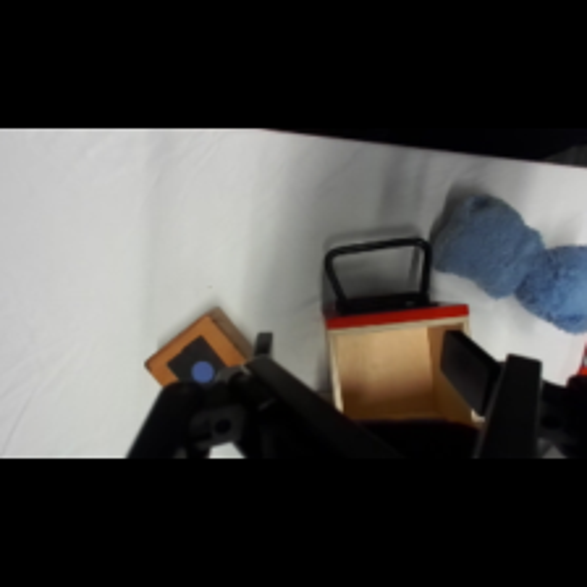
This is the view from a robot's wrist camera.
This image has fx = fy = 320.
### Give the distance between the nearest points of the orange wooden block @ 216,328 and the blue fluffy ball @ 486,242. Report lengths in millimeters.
208

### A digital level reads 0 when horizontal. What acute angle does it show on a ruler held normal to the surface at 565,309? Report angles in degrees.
68

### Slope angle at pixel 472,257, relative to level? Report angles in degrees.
31

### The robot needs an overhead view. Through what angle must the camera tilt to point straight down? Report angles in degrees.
8

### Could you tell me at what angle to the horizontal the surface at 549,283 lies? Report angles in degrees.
37

